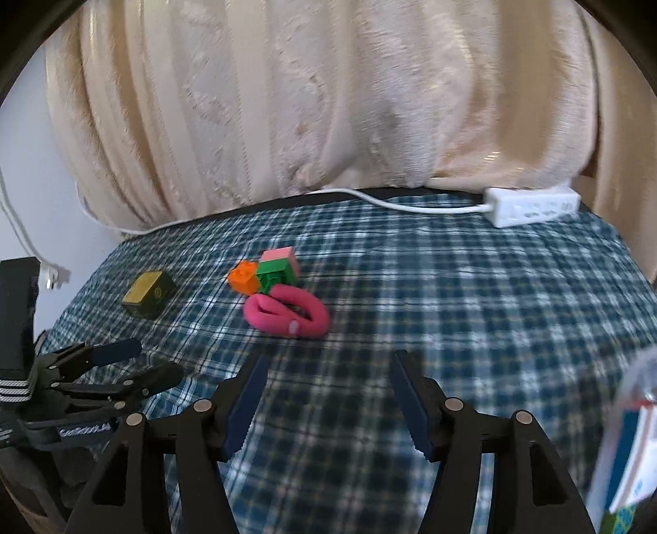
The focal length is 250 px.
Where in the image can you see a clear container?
(635,415)

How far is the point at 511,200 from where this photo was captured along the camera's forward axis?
9.36 inches

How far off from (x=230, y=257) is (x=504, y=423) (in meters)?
0.35

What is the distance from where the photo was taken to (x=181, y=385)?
18.8cm

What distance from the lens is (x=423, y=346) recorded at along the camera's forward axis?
177 mm

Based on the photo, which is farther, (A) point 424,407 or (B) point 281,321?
(B) point 281,321

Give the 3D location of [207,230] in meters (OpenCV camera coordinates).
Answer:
(-0.234, -0.112, 0.434)

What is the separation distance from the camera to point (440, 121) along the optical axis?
0.25 metres

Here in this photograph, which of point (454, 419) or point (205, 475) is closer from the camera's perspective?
point (205, 475)

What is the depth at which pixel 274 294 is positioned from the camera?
0.763 ft

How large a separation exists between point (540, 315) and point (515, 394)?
0.269 feet

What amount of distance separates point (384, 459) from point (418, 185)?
0.35 meters

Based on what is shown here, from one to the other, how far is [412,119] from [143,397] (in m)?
0.37

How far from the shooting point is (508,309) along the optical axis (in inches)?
7.00

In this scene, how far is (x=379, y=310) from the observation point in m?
0.21

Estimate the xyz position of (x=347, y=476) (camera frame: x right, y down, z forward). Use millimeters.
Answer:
(10, 111, 120)

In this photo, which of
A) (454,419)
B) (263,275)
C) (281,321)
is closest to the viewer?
(454,419)

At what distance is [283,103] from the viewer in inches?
12.10
